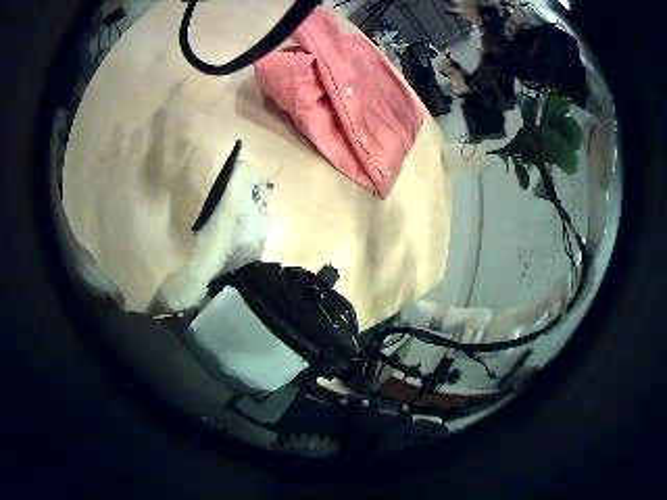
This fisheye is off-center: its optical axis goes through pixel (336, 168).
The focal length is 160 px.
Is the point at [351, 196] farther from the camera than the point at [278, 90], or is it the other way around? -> the point at [351, 196]
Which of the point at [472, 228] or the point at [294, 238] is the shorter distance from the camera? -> the point at [294, 238]
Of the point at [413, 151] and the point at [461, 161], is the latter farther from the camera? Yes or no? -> yes
